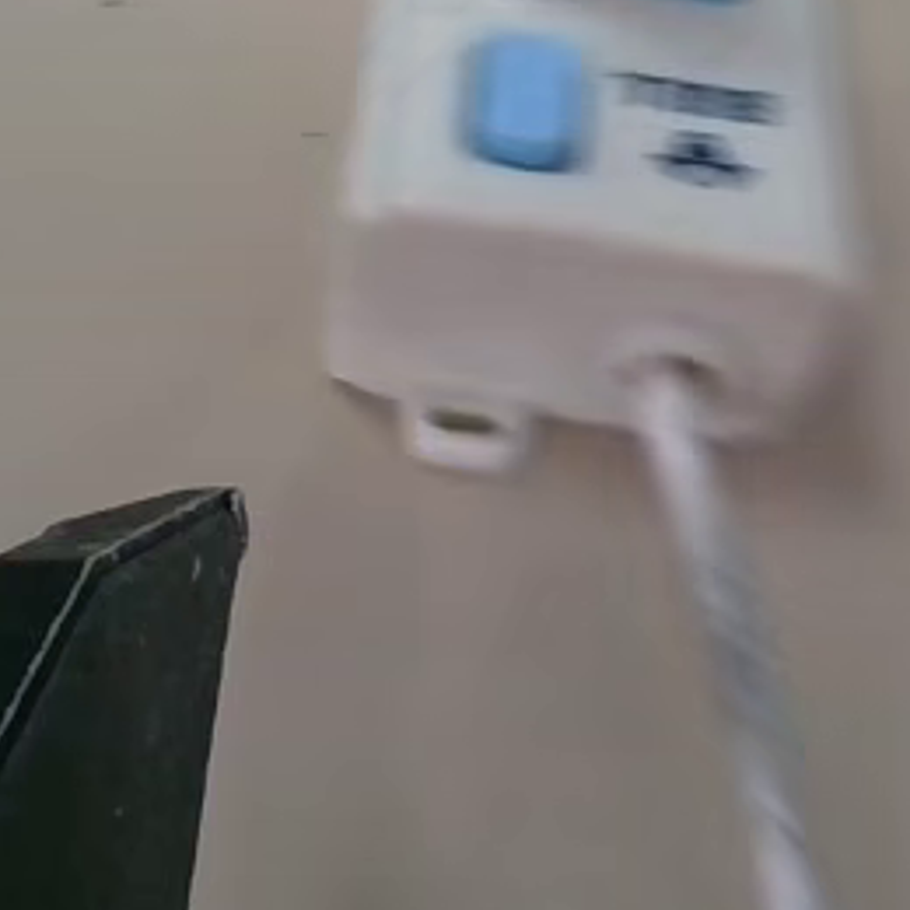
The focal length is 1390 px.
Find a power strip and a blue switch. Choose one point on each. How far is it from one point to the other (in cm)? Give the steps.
Power strip: at (600, 187), depth ≈ 15.8 cm
Blue switch: at (530, 110), depth ≈ 15.8 cm
Gap across the image ≈ 1.2 cm
Depth gap = 15.8 − 15.8 = 0.0 cm
Straight-line distance = √(gap across the image² + depth gap²) = √(1.2² + 0.0²) = 1.2 cm
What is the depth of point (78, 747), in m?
0.069
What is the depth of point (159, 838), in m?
0.083
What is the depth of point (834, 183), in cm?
16.9
